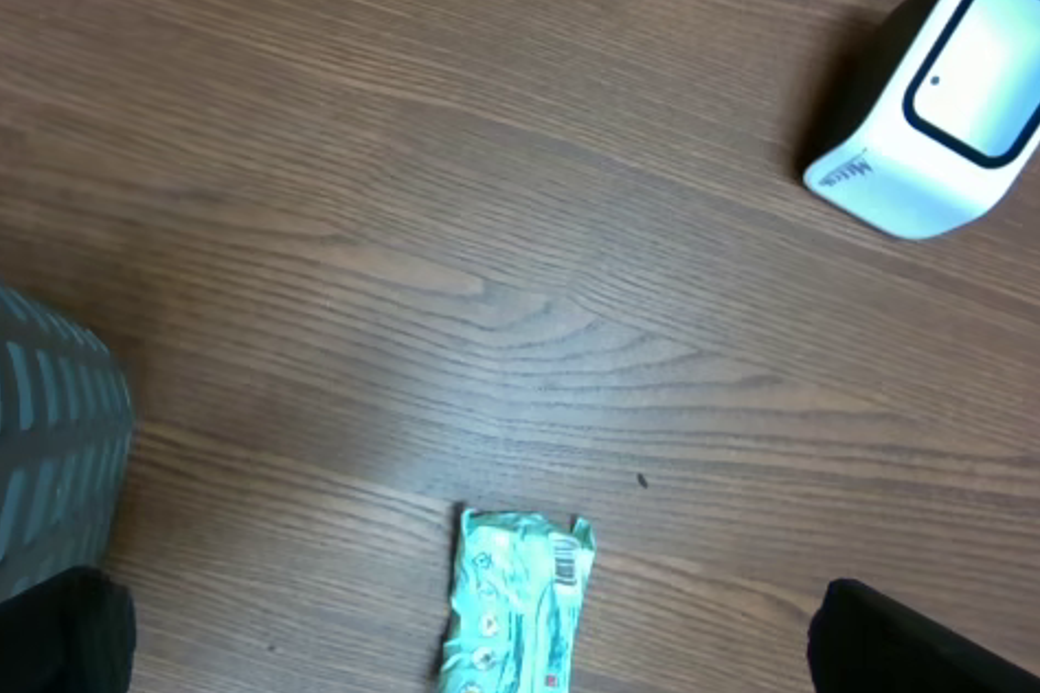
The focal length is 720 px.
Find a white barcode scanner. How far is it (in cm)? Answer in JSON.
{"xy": [984, 49], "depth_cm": 35.7}
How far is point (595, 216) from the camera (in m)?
0.408
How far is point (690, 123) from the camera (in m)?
0.419
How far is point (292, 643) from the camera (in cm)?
37.5
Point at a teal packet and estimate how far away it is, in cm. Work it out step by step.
Pixel: (521, 558)
Edges: (450, 626), (574, 642)
Size in pixels = √((574 − 450)² + (642 − 626)²) = 125 px
Physical size ≈ 6.5 cm
Distance = focal length × physical size ÷ size in pixels = 720 × 6.5 ÷ 125 = 37.4 cm
